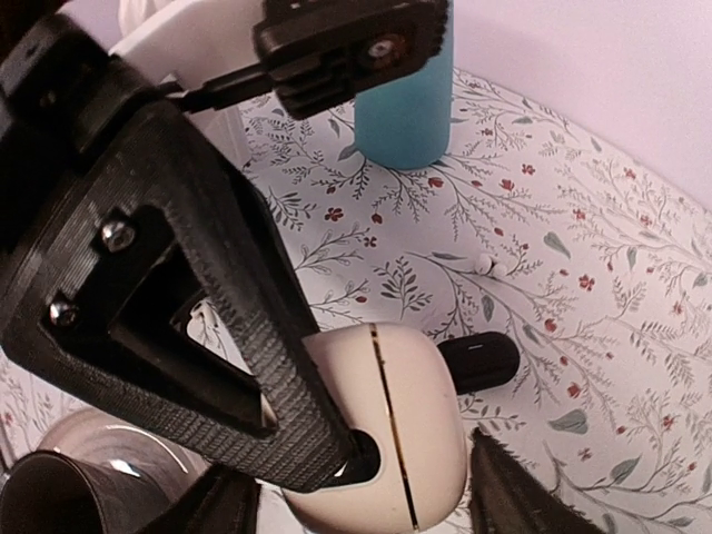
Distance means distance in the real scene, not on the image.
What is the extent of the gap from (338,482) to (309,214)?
292 millimetres

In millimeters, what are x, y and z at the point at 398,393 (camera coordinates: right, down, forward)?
(8, 26, 73)

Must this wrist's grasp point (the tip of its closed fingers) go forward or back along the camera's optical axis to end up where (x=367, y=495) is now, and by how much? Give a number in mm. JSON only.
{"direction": "back", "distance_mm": 24}

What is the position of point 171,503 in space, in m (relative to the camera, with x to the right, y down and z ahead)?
(-0.038, 0.049, 0.061)

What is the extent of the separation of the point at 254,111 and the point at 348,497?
467 mm

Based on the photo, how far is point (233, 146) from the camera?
0.36m

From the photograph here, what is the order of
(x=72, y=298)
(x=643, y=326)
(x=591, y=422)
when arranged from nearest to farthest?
1. (x=72, y=298)
2. (x=591, y=422)
3. (x=643, y=326)

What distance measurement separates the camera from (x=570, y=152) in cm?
38.4

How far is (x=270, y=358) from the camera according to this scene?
65 millimetres

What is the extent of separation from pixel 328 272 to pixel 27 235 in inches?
10.09

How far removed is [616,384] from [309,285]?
26.1 centimetres

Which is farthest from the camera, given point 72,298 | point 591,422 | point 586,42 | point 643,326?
point 586,42

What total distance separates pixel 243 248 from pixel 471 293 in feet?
0.82

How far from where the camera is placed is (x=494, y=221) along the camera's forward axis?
33.0 centimetres

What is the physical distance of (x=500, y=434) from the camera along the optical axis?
229 mm

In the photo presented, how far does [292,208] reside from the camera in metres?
0.35

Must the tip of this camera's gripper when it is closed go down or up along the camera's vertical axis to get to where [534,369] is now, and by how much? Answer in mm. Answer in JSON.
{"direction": "down", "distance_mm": 25}

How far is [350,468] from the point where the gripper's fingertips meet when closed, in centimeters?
2.7

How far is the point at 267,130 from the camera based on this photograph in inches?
16.58

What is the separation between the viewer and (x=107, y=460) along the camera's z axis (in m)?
0.21

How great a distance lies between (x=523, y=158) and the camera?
379 millimetres

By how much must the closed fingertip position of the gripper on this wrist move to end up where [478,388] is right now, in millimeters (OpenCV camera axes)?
(80, 30, 142)

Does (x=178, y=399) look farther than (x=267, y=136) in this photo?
No

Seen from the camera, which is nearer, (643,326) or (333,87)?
(333,87)

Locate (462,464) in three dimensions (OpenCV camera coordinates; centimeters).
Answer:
(2.3, 4.4, 7.4)

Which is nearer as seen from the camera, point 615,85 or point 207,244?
point 207,244

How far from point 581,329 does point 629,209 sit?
0.567ft
